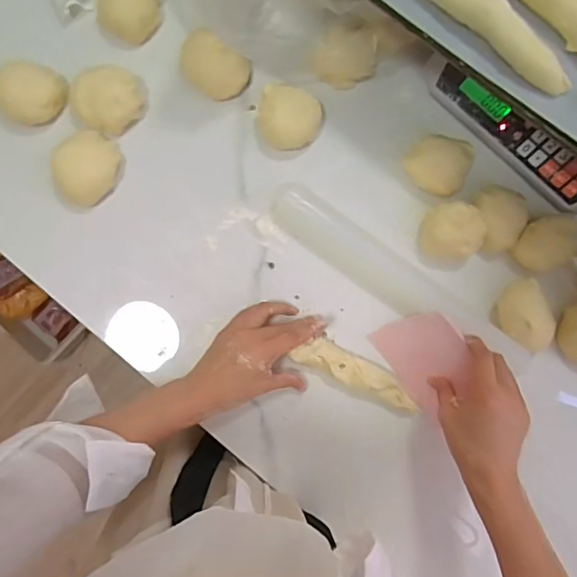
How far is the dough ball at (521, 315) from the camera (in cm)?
53.0
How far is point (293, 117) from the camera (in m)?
0.509
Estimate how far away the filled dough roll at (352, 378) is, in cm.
52.7
